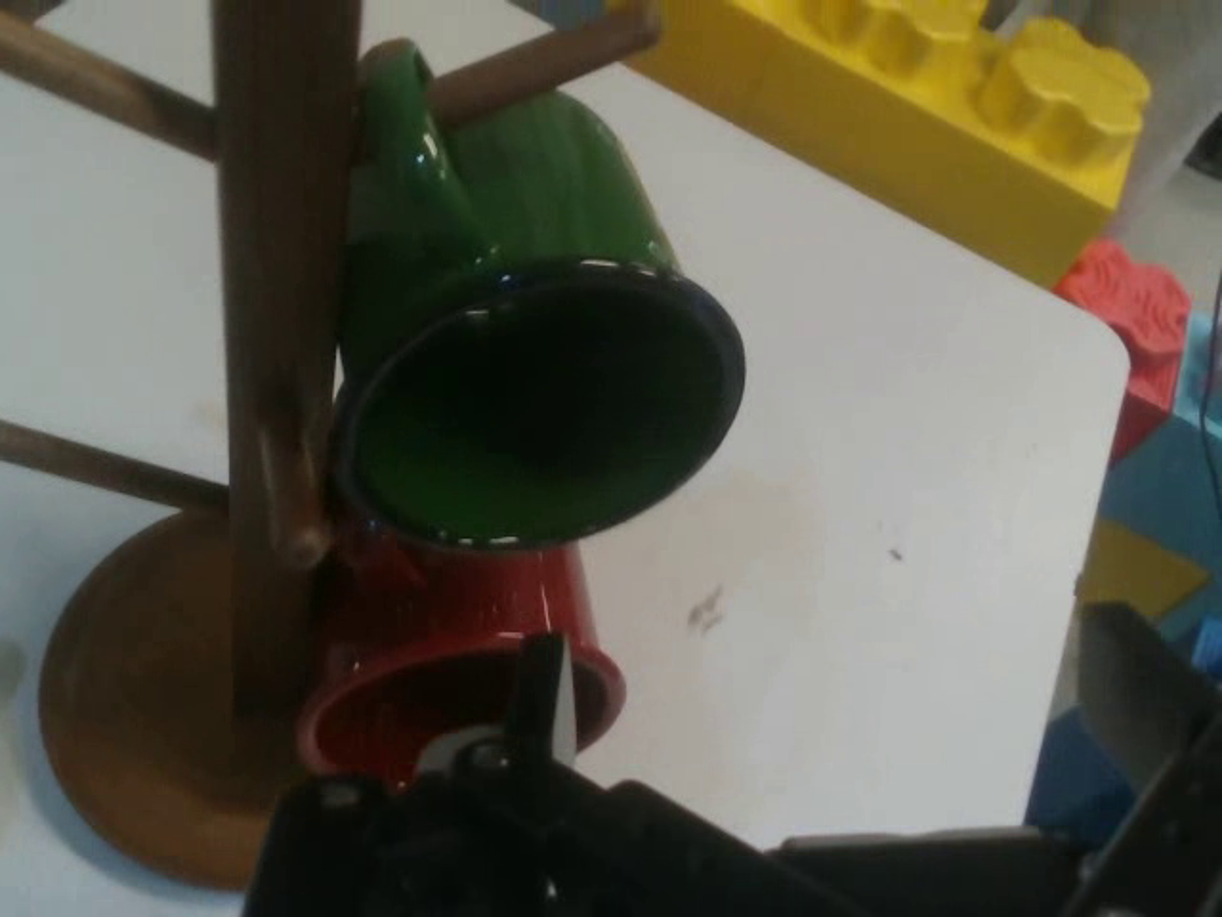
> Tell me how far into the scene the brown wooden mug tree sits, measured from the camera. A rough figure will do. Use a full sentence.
Looking through the camera, the brown wooden mug tree is about 40 centimetres away.
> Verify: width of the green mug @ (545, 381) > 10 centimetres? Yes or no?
No.
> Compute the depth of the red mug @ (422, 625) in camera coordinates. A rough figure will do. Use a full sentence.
The red mug @ (422, 625) lies at roughly 31 centimetres from the camera.
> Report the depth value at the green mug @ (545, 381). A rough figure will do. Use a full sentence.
As far as I can tell, the green mug @ (545, 381) is 29 centimetres from the camera.
